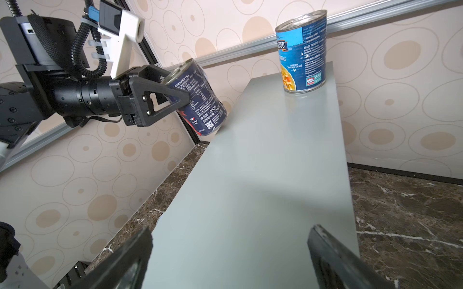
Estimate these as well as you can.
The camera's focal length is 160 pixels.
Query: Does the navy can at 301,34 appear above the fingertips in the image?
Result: yes
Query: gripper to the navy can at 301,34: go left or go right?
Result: right
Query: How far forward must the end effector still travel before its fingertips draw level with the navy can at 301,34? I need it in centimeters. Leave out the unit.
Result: 24.6
